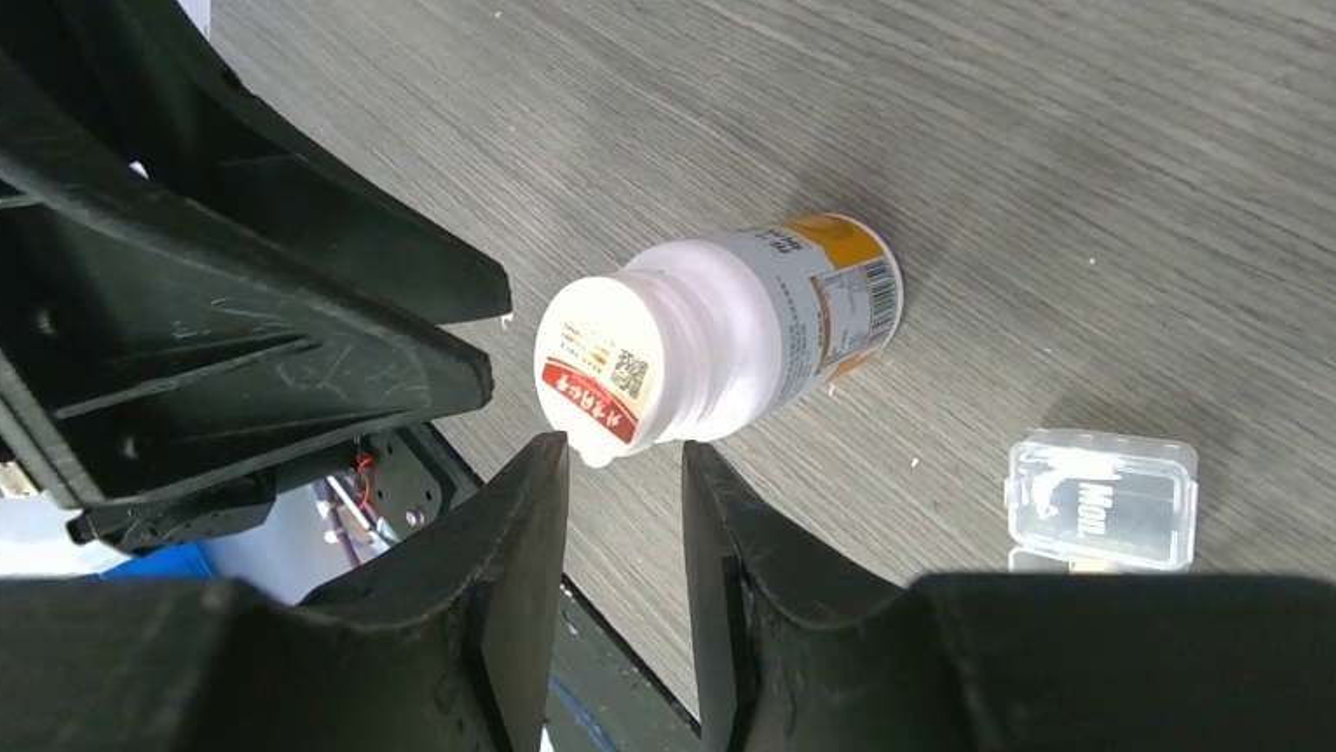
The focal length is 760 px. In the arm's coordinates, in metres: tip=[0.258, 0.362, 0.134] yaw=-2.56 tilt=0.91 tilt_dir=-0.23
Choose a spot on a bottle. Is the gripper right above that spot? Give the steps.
Bottle: pixel (688, 341)
Where the gripper would land: (645, 440)
Error right in the picture ≈ 0.003 m
Error up in the picture ≈ 0.019 m
Picture right, in the arm's axes = (cos(yaw), sin(yaw)) = (cos(-2.56), sin(-2.56)) = (-0.836, -0.549)
Picture up, in the arm's axes = (-sin(yaw), cos(yaw)) = (0.549, -0.836)
Move = error right × picture right + error up × picture up = 0.003 × (-0.836, -0.549) + 0.019 × (0.549, -0.836) = (0.008, -0.018) m
Target = tip + move = (0.258, 0.362) + (0.008, -0.018) = (0.266, 0.344) m
Distance to move = √(0.008² + (-0.018)²) = 0.01970 m
Lined up (within 0.02 m)? 0.01970 < 0.02, so yes
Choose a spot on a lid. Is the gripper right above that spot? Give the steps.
Lid: pixel (1099, 489)
Where the gripper would land: (645, 440)
Error right in the picture ≈ 0.069 m
Error up in the picture ≈ -0.021 m
Picture right, in the arm's axes = (cos(yaw), sin(yaw)) = (cos(-2.56), sin(-2.56)) = (-0.836, -0.549)
Picture up, in the arm's axes = (-sin(yaw), cos(yaw)) = (0.549, -0.836)
Move = error right × picture right + error up × picture up = 0.069 × (-0.836, -0.549) + (-0.021) × (0.549, -0.836) = (-0.069, -0.020) m
Target = tip + move = (0.258, 0.362) + (-0.069, -0.020) = (0.189, 0.342) m
Distance to move = √((-0.069)² + (-0.020)²) = 0.072 m
Lined up (within 0.02 m)? 0.072 ≥ 0.02, so no
